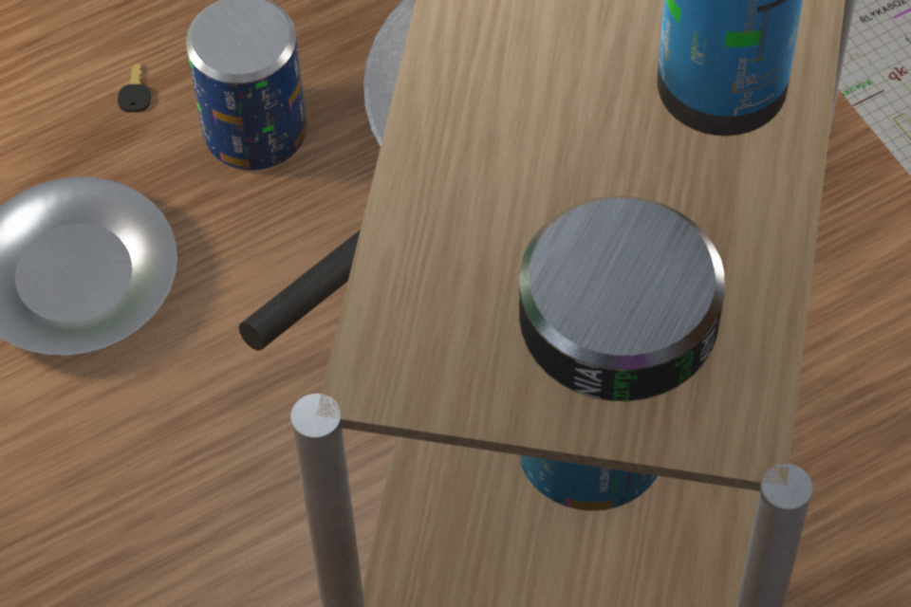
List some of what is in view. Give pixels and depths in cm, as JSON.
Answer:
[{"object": "plate", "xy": [81, 265], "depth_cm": 159.9}, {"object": "key", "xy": [134, 94], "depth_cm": 167.6}]

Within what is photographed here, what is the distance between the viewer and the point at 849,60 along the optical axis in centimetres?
250.0

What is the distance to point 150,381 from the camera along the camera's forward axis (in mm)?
1554

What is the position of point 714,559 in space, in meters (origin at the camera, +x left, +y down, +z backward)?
(-0.133, 0.132, -1.202)

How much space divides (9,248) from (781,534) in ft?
2.578

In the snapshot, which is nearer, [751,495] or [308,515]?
[308,515]

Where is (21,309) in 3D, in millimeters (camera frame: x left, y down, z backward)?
(293, 4, -1577)

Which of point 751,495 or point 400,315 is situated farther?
point 751,495

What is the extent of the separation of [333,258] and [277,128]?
12.5cm

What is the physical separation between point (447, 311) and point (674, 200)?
114 mm

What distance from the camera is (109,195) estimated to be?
1.618 meters

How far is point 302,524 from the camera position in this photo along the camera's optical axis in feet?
4.909

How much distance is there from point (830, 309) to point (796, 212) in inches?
22.22

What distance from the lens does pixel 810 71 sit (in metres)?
1.061

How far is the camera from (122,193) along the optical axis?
1.618m

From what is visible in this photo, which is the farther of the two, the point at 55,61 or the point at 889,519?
the point at 55,61

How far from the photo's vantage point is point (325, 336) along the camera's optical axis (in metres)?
1.570

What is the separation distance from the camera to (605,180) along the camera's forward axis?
1.031 meters
